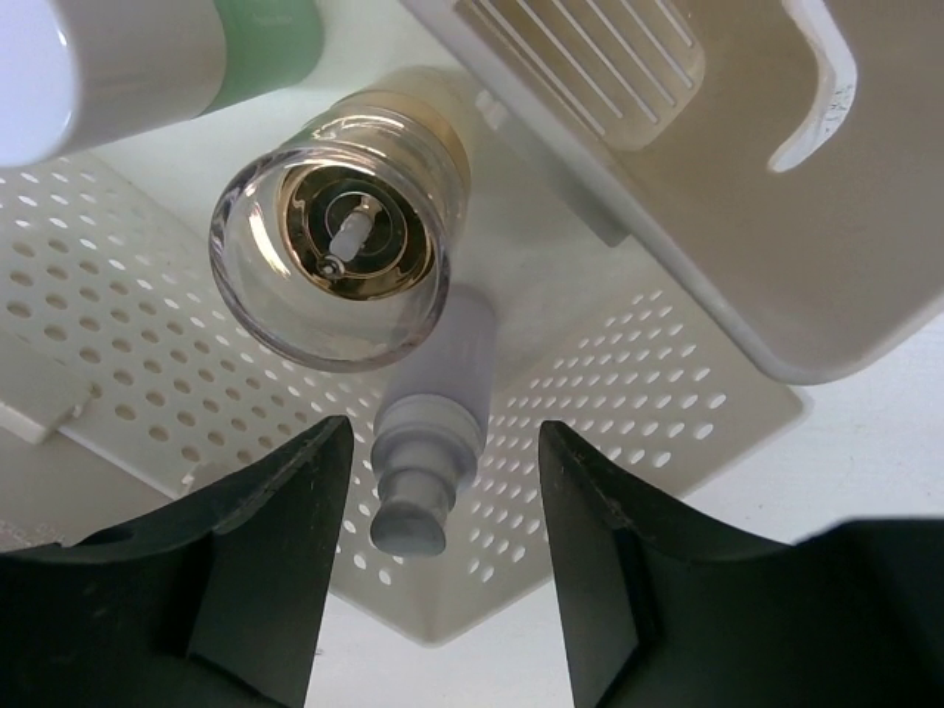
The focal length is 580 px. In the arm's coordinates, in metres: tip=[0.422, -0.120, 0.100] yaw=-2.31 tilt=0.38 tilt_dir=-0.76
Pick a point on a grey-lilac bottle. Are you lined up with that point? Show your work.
Grey-lilac bottle: at (443, 398)
Spot straight below the gripper: (444, 428)
Error right in the picture ≈ 0.000 m
Error up in the picture ≈ 0.008 m
Picture right, in the arm's axes = (cos(yaw), sin(yaw)) = (cos(-2.31), sin(-2.31)) = (-0.674, -0.739)
Picture up, in the arm's axes = (-sin(yaw), cos(yaw)) = (0.739, -0.674)
Move = error right * picture right + error up * picture up = 0.000 * (-0.674, -0.739) + 0.008 * (0.739, -0.674) = (0.006, -0.005) m
Target = tip + move = (0.422, -0.120) + (0.006, -0.005) = (0.428, -0.125) m
Distance to move = sqrt(0.006^2 + (-0.005)^2) = 0.008 m
Lined up (within 0.02 m)? 0.008 < 0.02, so yes
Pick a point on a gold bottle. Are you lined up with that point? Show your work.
Gold bottle: at (332, 244)
Spot straight below the gripper: (444, 428)
Error right in the picture ≈ -0.016 m
Error up in the picture ≈ 0.058 m
Picture right, in the arm's axes = (cos(yaw), sin(yaw)) = (cos(-2.31), sin(-2.31)) = (-0.674, -0.739)
Picture up, in the arm's axes = (-sin(yaw), cos(yaw)) = (0.739, -0.674)
Move = error right * picture right + error up * picture up = -0.016 * (-0.674, -0.739) + 0.058 * (0.739, -0.674) = (0.054, -0.027) m
Target = tip + move = (0.422, -0.120) + (0.054, -0.027) = (0.476, -0.147) m
Distance to move = sqrt(0.054^2 + (-0.027)^2) = 0.060 m
Lined up (within 0.02 m)? 0.060 >= 0.02, so no
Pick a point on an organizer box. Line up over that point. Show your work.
Organizer box: at (103, 310)
Spot straight below the gripper: (444, 428)
Error right in the picture ≈ -0.091 m
Error up in the picture ≈ 0.025 m
Picture right, in the arm's axes = (cos(yaw), sin(yaw)) = (cos(-2.31), sin(-2.31)) = (-0.674, -0.739)
Picture up, in the arm's axes = (-sin(yaw), cos(yaw)) = (0.739, -0.674)
Move = error right * picture right + error up * picture up = -0.091 * (-0.674, -0.739) + 0.025 * (0.739, -0.674) = (0.080, 0.050) m
Target = tip + move = (0.422, -0.120) + (0.080, 0.050) = (0.502, -0.070) m
Distance to move = sqrt(0.080^2 + 0.050^2) = 0.094 m
Lined up before moving (within 0.02 m)? 0.094 >= 0.02, so no
